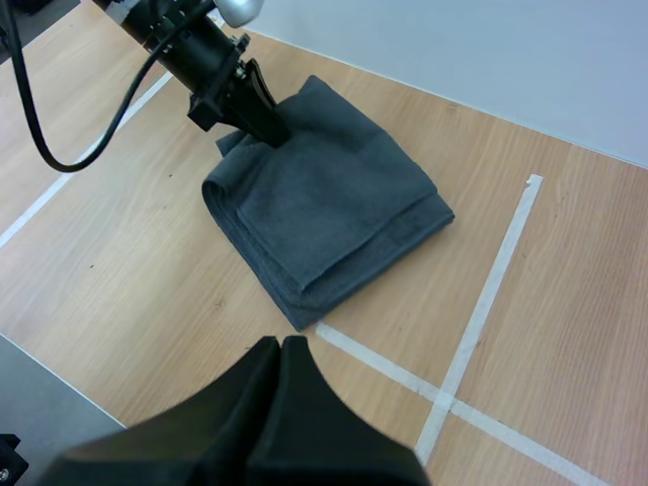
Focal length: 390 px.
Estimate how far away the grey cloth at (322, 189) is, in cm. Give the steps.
True span ≈ 18.4 cm
Edges: (239, 251), (392, 138)
Span in pixels = √((392 - 239)² + (251 - 138)²) = 190 px
Depth = focal length × true span / span in pixels = 390 × 18.4 / 190 = 37.8 cm
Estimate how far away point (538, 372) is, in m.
0.315
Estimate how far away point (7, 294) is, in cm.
37.1
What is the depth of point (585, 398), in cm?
30.4
